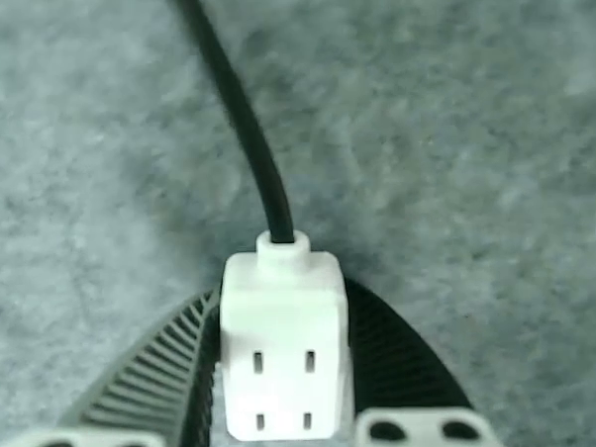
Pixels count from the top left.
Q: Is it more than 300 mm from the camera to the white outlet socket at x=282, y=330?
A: No
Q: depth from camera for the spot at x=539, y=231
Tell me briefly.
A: Maybe 132 mm.
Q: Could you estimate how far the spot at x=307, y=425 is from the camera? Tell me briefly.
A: About 122 mm from the camera.
